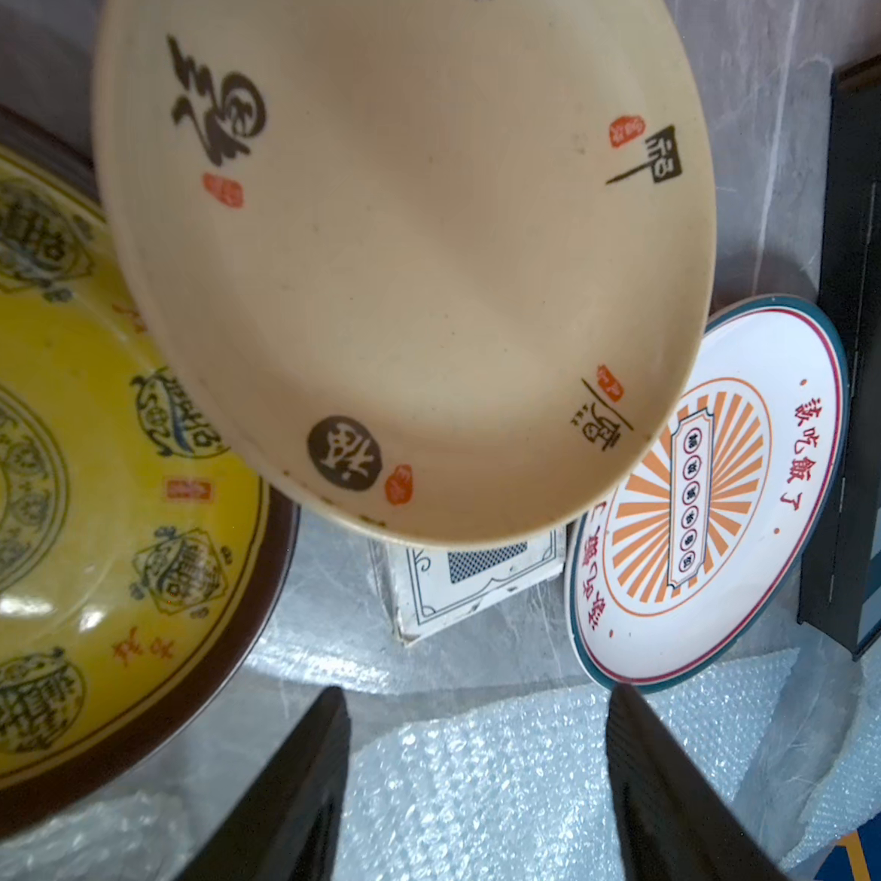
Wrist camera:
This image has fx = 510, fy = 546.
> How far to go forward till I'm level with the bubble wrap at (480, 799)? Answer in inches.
2.9 in
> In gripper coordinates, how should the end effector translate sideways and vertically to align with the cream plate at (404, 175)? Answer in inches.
left by 0.8 in and up by 3.3 in
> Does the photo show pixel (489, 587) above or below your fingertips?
above
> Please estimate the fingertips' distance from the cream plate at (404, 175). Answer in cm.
11.5 cm
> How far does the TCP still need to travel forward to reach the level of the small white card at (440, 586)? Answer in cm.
5.4 cm
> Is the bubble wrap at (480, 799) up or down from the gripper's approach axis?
down
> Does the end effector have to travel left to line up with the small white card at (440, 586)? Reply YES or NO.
YES
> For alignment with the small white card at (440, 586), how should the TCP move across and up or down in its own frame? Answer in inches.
left by 0.5 in and down by 0.9 in
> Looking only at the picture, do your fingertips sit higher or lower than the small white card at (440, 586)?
lower
